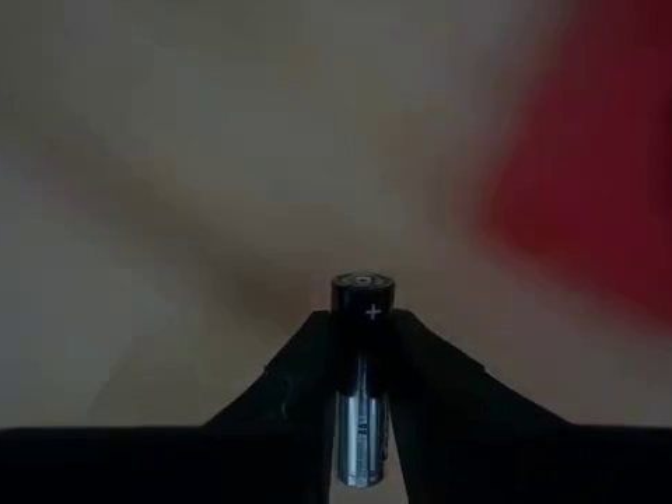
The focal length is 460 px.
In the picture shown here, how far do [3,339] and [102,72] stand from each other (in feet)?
0.382

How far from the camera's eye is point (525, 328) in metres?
0.187

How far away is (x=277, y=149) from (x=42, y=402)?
0.140 meters

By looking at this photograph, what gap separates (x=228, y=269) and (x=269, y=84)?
0.253 feet

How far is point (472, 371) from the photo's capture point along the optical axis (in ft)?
0.245

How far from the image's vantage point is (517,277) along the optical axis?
18.7 cm

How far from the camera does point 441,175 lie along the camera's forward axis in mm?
187

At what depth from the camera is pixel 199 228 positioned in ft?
0.594

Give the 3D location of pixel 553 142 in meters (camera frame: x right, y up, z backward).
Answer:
(0.089, 0.045, -0.189)

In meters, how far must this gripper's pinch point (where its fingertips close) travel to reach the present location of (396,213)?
0.086

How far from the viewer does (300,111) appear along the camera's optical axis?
184mm

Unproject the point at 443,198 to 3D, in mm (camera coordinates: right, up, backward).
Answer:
(43, 22, -186)

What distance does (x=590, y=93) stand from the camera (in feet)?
0.624

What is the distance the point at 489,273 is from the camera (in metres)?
0.187

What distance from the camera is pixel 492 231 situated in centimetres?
18.7

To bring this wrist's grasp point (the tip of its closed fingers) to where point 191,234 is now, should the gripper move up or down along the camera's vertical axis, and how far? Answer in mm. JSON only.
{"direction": "up", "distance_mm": 26}

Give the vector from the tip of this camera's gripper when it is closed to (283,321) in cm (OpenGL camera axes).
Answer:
(-2.6, -0.9, -7.2)

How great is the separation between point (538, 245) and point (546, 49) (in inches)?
3.20

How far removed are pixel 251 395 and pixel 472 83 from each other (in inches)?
6.60

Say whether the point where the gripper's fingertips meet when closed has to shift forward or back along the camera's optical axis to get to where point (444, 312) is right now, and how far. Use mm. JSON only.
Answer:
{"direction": "forward", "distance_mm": 76}

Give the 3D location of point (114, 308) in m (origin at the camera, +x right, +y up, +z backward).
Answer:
(-0.090, -0.023, -0.178)

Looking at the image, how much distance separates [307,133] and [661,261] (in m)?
0.154
